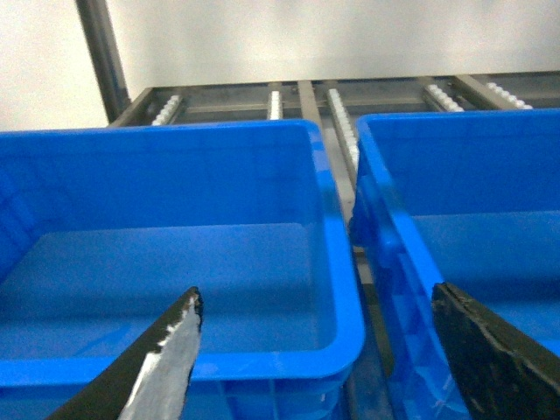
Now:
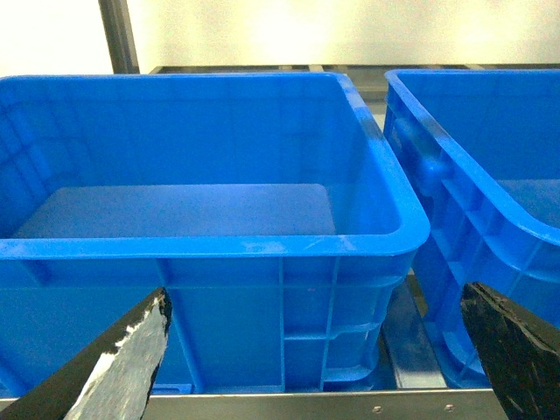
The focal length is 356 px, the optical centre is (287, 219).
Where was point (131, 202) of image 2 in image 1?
[114, 248]
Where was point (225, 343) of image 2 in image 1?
out of view
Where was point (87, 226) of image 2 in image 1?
[70, 276]
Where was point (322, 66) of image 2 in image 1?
[311, 82]
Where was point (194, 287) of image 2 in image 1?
hidden
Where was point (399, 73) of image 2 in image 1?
[370, 120]
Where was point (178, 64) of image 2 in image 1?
[169, 84]
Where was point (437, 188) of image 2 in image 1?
[394, 261]
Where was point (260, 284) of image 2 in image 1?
[202, 396]
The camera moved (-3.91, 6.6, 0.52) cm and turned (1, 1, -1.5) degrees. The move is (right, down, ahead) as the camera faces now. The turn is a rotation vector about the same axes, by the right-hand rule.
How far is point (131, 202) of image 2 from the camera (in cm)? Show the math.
Same point in image 1: (114, 248)
Lens distortion: small
Corrected for the turn = (114, 248) rotated by (-1, -1, 1.5) degrees = (105, 250)
Shift in y = 250 - 202 = 48 px
Pixels from centre = 250 - 219 = 31 px
Depth = (focal length · move down - pixels from centre · move ahead) / shift = (356 · 6.6 - 31 · 0.52) / 48 = (2349.6 - 16.12) / 48 = 2333.48 / 48 = 48.6 cm
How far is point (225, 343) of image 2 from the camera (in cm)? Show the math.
Same point in image 1: out of view, so can't triangulate
Estimated depth ≈ 22.9 cm
